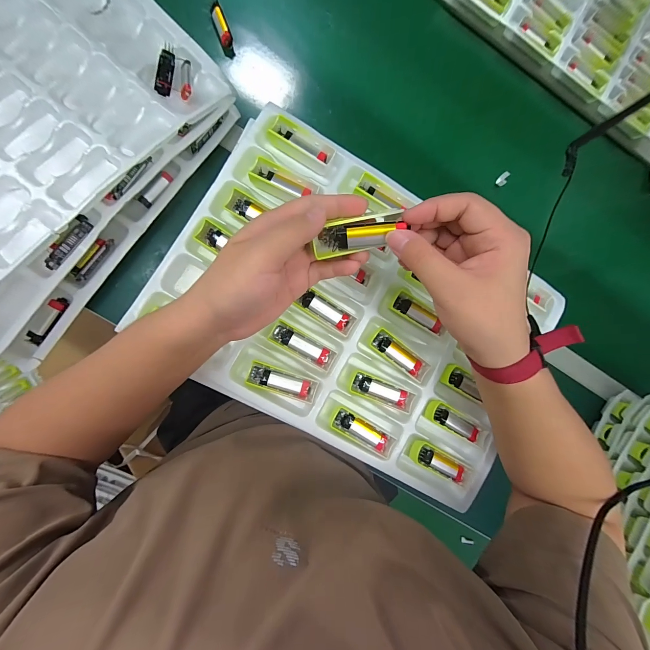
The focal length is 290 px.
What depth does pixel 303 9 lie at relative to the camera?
53.7 centimetres

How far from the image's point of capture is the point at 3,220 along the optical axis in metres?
0.34

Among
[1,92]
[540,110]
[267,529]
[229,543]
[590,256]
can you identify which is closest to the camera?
[229,543]

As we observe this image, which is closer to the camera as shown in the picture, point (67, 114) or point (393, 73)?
point (67, 114)

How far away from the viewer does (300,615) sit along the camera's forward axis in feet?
0.55

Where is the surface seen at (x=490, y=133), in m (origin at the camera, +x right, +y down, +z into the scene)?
(0.363, -0.421, 0.643)

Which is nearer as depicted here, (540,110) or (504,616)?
(504,616)

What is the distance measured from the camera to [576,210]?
25.31 inches

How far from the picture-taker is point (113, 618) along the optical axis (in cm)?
14.3

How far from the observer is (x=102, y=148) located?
0.34 m

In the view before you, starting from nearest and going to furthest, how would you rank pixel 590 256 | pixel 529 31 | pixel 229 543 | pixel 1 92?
1. pixel 229 543
2. pixel 1 92
3. pixel 529 31
4. pixel 590 256

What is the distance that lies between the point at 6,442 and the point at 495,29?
0.89 meters

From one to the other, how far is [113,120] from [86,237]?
0.475ft

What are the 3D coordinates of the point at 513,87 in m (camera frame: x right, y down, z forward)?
(0.374, -0.471, 0.582)

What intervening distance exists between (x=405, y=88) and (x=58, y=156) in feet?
2.09

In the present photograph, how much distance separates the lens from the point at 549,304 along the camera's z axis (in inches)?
15.30

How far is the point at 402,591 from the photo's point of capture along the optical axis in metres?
0.21

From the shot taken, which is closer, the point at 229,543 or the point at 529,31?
the point at 229,543

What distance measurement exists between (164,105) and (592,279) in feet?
2.94

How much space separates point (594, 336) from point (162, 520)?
3.003 feet

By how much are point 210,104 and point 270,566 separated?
1.658ft

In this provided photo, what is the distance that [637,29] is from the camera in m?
0.56

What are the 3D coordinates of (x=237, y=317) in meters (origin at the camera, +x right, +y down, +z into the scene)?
(-0.063, -0.005, 0.211)
